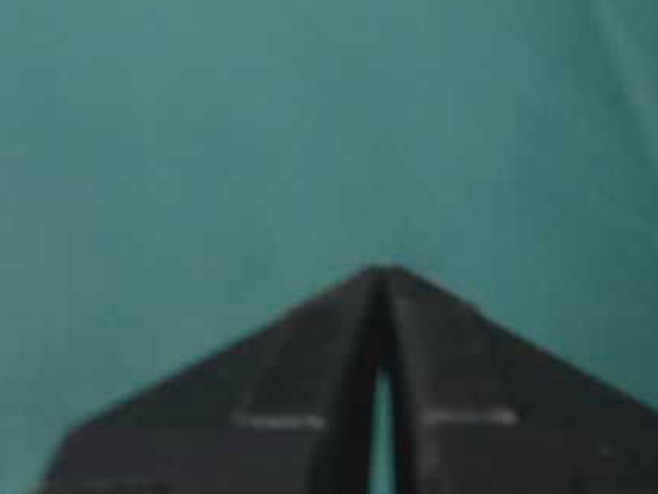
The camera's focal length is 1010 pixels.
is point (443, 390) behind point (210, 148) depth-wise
No.
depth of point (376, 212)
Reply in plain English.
It's about 25.5 cm away.
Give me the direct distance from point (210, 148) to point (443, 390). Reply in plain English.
My estimate is 17.3 cm.
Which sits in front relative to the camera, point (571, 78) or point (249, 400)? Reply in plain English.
Looks like point (249, 400).
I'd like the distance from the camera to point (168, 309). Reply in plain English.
Roughly 24.4 cm.
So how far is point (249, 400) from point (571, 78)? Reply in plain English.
About 19.9 cm.
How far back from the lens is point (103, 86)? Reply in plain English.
It's 27.5 cm away.
